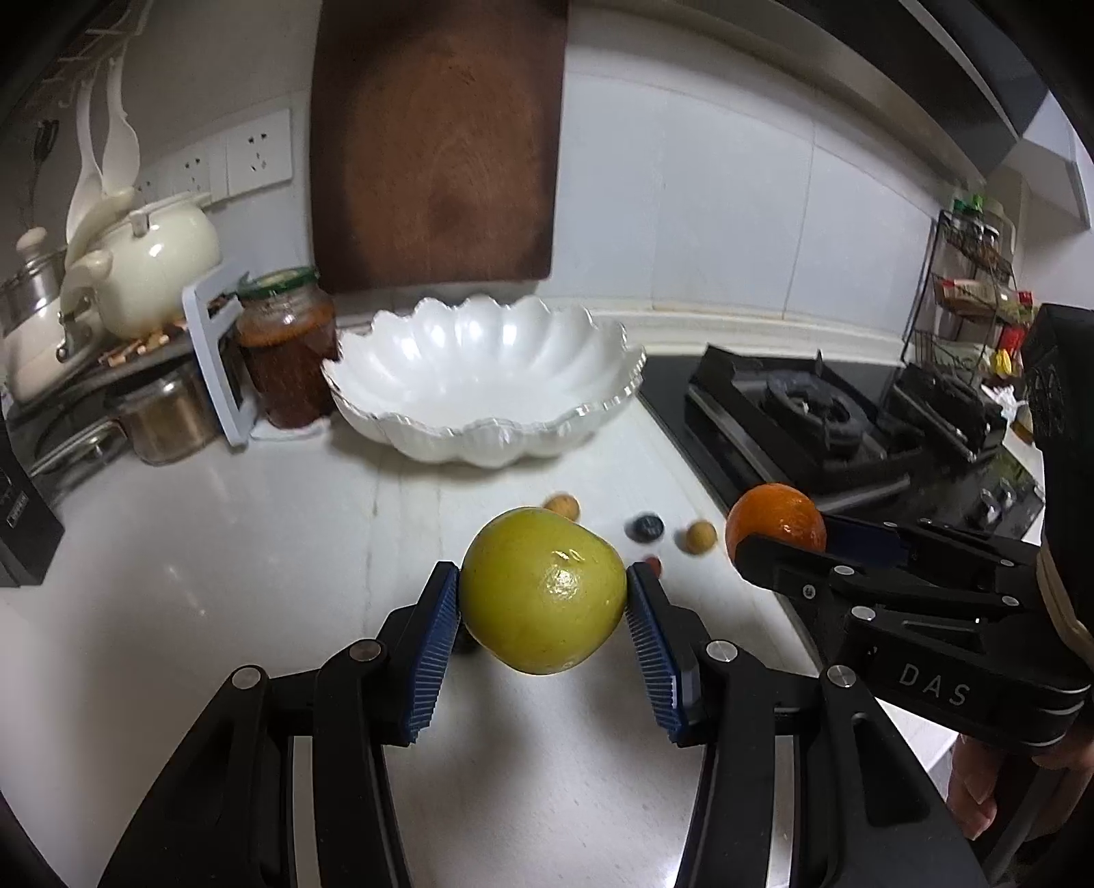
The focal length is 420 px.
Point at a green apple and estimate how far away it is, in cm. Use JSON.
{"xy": [541, 584], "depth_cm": 9.8}
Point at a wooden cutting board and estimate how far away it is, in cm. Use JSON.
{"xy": [419, 130], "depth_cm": 31.7}
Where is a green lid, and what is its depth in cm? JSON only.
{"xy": [279, 282], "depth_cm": 28.5}
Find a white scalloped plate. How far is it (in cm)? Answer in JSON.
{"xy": [484, 383], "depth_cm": 42.9}
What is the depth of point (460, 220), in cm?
39.0
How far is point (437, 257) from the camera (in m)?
0.411
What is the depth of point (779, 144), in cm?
39.5
